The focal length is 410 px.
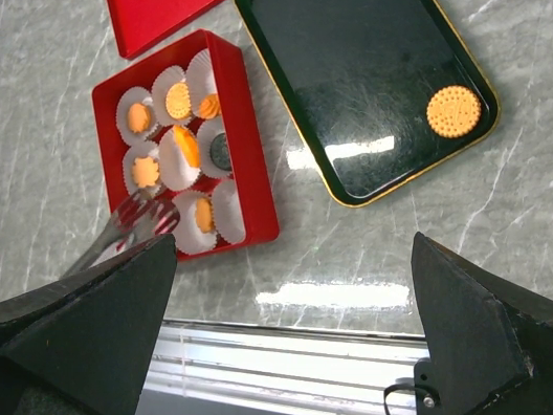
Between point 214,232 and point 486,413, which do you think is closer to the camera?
point 486,413

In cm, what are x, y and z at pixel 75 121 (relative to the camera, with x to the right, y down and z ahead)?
(-31.5, -13.7, 66.3)

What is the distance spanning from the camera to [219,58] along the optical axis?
1.505ft

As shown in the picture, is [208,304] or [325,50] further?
[208,304]

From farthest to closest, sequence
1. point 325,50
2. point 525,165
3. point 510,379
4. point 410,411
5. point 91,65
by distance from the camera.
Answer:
point 91,65 → point 325,50 → point 410,411 → point 525,165 → point 510,379

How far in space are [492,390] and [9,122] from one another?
868 mm

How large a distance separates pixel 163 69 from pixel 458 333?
512mm

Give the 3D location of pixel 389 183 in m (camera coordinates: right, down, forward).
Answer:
(0.115, -0.024, 0.413)

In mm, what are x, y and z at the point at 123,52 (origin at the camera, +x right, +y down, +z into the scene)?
(-220, -223, 597)

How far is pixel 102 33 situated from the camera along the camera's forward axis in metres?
0.631

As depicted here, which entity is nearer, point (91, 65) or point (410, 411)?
point (410, 411)

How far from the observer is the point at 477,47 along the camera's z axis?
14.68 inches

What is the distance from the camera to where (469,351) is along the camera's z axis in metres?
0.093

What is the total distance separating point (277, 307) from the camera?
48.6 cm

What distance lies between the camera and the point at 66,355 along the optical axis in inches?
3.42

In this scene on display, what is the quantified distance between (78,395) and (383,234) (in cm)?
36.4

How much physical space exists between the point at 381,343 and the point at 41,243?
0.581 m

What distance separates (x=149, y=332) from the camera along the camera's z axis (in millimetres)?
129

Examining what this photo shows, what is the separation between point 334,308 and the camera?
1.477ft

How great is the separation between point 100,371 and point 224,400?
47.0 centimetres

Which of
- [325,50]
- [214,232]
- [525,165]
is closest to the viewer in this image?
[525,165]

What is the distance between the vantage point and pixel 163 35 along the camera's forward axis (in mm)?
558

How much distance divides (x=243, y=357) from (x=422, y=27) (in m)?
0.422
